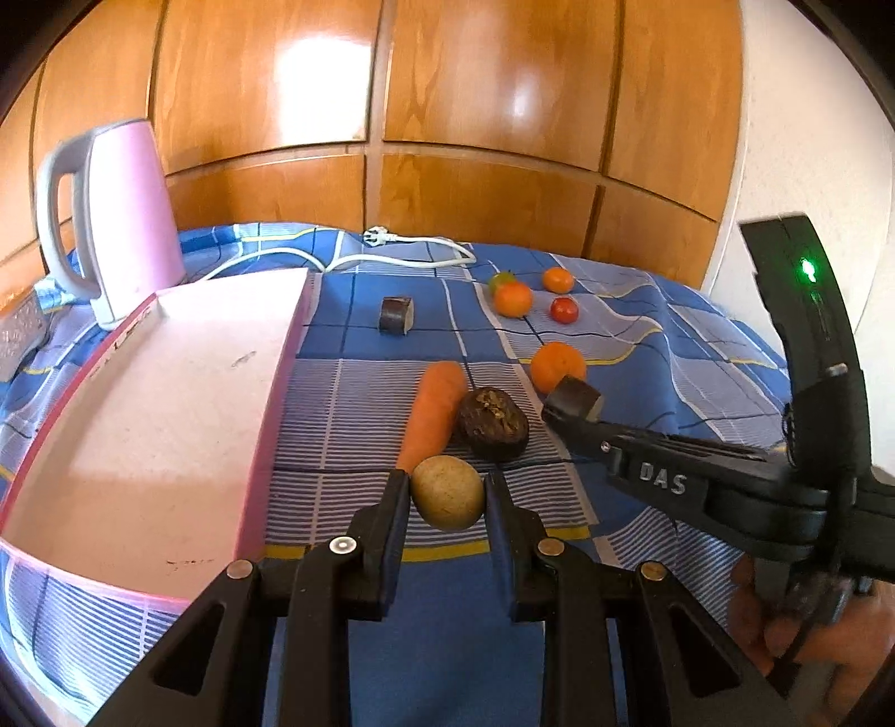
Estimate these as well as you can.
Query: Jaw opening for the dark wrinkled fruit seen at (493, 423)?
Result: 4.2 cm.
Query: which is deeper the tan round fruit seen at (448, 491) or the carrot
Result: The carrot.
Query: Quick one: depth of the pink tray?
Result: 16.8 cm.
